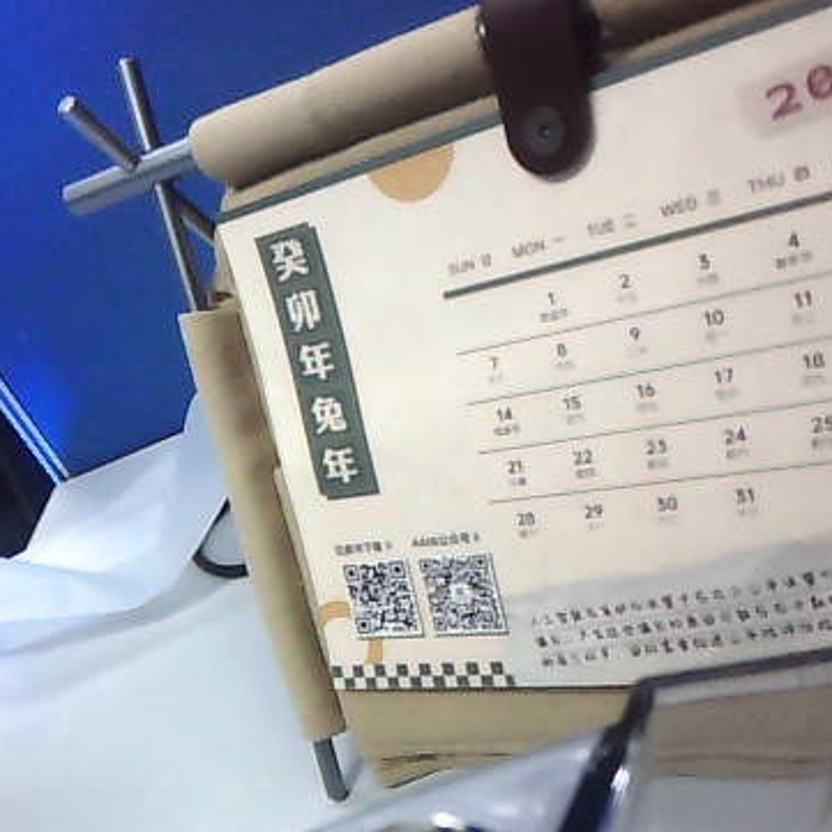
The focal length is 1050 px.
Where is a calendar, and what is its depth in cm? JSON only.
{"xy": [708, 397], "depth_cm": 18.8}
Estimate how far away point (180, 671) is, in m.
0.34
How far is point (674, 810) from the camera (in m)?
0.22
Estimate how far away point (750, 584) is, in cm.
19.4
